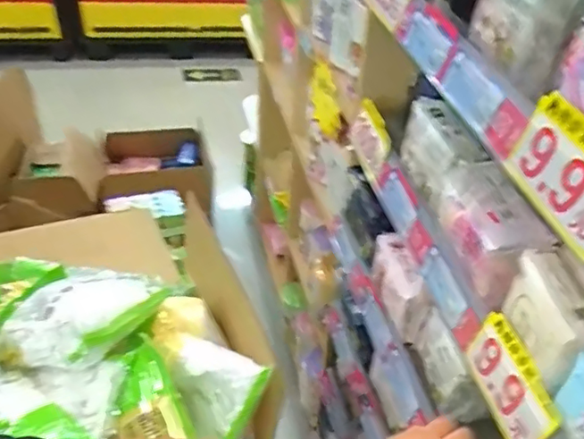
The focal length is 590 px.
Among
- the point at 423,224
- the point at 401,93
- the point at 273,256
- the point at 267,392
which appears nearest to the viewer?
the point at 423,224

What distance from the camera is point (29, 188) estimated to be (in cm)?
178.7

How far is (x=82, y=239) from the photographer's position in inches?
54.80

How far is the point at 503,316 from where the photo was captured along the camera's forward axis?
0.526 meters

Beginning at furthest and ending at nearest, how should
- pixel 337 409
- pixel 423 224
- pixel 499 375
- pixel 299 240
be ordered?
pixel 299 240, pixel 337 409, pixel 423 224, pixel 499 375

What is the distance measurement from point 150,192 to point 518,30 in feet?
4.902

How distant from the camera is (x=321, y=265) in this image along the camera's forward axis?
1308mm

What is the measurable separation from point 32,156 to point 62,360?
152.2 cm

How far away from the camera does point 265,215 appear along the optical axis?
2.028 metres

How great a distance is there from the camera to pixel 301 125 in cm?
130.2

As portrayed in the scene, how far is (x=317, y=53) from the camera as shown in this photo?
118.5 cm

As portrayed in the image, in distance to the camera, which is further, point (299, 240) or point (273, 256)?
point (273, 256)

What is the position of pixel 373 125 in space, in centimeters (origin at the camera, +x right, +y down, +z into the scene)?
(11.0, -12.5, 80.2)

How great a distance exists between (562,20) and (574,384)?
276mm

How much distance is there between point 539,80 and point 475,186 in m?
0.131

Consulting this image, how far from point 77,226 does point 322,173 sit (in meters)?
0.593

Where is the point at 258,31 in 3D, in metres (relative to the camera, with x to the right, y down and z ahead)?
(-0.096, -0.552, 1.813)

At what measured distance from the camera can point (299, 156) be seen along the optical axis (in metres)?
1.369

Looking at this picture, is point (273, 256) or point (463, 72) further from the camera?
point (273, 256)

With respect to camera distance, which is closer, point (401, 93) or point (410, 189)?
point (410, 189)

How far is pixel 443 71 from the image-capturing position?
0.573 m

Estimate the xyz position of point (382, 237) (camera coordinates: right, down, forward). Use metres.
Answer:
(0.130, 0.026, 0.840)

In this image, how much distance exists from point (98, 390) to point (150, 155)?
4.790ft
